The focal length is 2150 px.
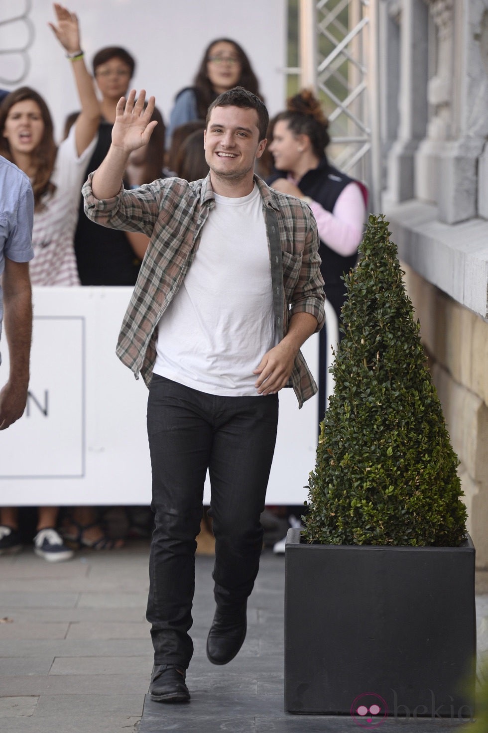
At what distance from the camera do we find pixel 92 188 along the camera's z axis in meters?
6.94

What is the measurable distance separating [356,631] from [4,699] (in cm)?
137

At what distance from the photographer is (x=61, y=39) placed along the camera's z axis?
467 inches

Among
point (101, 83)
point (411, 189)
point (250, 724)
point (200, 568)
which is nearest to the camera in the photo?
point (250, 724)

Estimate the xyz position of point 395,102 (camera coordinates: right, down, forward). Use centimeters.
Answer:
(151, -263, 2144)

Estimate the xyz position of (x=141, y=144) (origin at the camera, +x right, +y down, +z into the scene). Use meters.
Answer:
(-0.32, -0.70, 6.81)

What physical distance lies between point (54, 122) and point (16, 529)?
5.37m

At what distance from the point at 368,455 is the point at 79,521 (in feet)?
17.9

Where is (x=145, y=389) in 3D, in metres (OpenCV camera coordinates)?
(-0.52, 0.12, 11.45)

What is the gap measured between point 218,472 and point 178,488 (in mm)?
238

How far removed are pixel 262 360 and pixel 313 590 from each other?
0.80m

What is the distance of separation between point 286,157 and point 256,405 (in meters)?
4.76

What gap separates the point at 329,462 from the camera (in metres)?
7.12

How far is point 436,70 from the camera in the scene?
53.8 ft

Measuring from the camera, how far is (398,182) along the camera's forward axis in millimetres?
17750

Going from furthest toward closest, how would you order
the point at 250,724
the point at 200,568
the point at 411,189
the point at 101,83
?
the point at 411,189
the point at 101,83
the point at 200,568
the point at 250,724

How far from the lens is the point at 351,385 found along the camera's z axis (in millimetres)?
7059

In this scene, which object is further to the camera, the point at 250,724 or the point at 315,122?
the point at 315,122

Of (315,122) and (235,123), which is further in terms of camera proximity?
(315,122)

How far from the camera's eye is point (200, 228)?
285 inches

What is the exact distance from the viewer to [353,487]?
6980 millimetres

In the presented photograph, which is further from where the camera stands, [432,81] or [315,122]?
[432,81]

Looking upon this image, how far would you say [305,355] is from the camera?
1152cm
